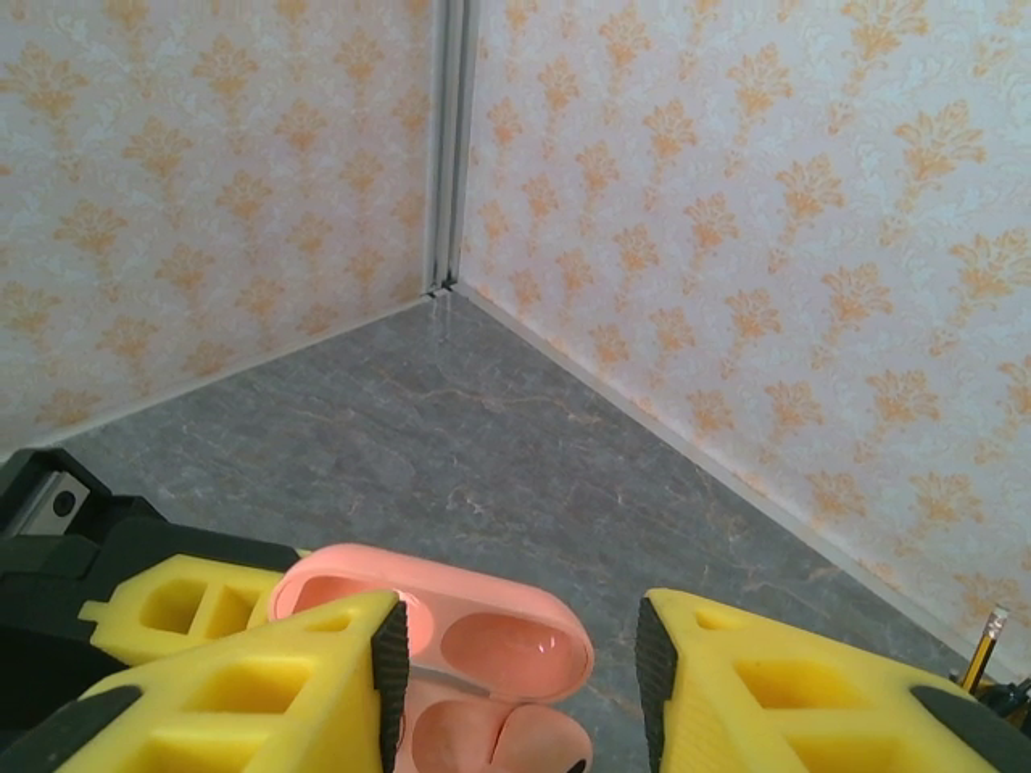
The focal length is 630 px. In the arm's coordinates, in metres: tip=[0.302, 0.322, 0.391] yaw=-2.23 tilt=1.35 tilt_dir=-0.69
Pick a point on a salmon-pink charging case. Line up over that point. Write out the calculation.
Salmon-pink charging case: pixel (500, 651)
Where the gripper would land: (497, 734)
Error right in the image ≈ -0.001 m
Error up in the image ≈ 0.011 m
Image right, in the arm's axes = (cos(yaw), sin(yaw)) = (cos(-2.23), sin(-2.23)) = (-0.612, -0.790)
Image up, in the arm's axes = (-sin(yaw), cos(yaw)) = (0.790, -0.612)
Move = error right × image right + error up × image up = -0.001 × (-0.612, -0.790) + 0.011 × (0.790, -0.612) = (0.009, -0.006) m
New position = tip + move = (0.302, 0.322) + (0.009, -0.006) = (0.311, 0.316) m
Distance to move = √(0.009² + (-0.006)²) = 0.011 m
Already lined up (within 0.02 m)? 0.011 < 0.02, so yes
